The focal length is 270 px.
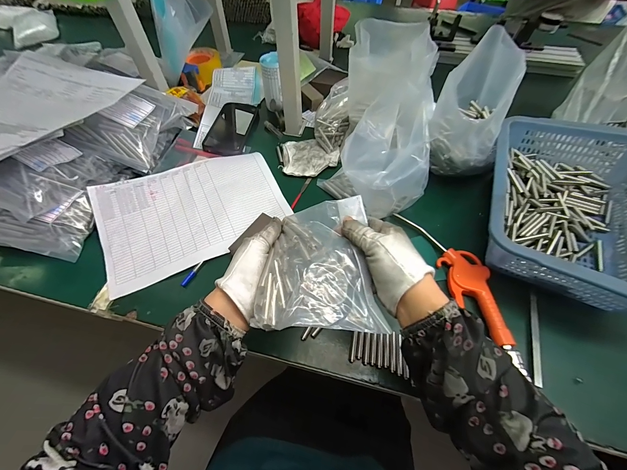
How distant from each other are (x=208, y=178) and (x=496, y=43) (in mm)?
502

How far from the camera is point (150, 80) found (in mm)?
567

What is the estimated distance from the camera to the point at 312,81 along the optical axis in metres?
0.651

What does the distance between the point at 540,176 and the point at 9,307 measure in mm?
2175

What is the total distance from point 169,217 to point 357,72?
376 millimetres

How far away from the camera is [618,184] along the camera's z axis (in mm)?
453

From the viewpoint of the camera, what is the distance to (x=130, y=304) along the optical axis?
15.08 inches

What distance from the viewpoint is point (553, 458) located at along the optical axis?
0.188 meters

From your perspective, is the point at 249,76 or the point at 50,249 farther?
the point at 249,76

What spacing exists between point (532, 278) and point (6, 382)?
82.79 inches

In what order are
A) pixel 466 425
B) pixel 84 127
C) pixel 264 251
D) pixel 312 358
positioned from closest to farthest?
pixel 466 425 → pixel 264 251 → pixel 312 358 → pixel 84 127

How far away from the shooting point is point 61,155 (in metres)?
0.441

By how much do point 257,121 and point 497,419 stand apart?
64.2cm

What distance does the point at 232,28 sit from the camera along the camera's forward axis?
0.954m

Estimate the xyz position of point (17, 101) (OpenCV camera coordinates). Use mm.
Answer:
(-549, -248, 506)

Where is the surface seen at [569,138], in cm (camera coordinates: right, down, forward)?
(43.4, -16.4, 46.2)

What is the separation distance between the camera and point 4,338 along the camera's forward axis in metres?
1.349

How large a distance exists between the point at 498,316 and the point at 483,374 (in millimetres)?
179

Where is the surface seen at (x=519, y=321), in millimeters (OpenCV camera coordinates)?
(284, 120, 375)

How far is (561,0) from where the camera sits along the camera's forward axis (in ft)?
3.579

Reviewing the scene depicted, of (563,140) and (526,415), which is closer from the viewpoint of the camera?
(526,415)

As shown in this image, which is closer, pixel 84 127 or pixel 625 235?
pixel 625 235

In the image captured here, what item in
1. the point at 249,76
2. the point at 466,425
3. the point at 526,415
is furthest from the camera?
the point at 249,76
